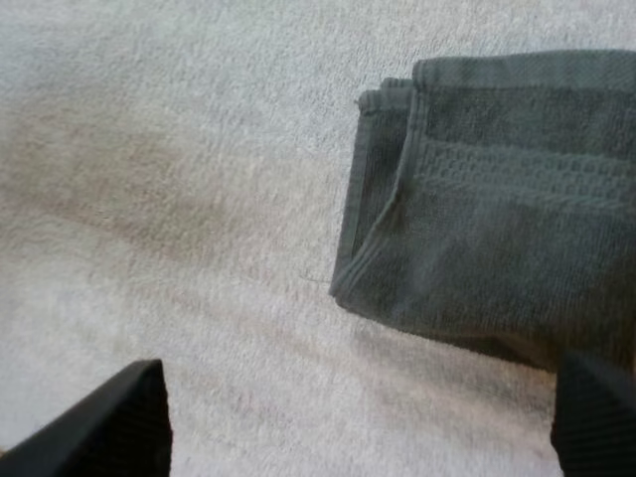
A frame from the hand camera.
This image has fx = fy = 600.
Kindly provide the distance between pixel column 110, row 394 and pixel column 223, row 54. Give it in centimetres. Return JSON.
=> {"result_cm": 36.4}
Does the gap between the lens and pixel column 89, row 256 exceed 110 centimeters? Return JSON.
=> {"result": false}
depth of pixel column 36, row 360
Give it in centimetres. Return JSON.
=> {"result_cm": 45.0}
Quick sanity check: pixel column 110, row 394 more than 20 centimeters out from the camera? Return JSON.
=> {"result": false}
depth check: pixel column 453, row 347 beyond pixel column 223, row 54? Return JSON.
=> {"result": false}
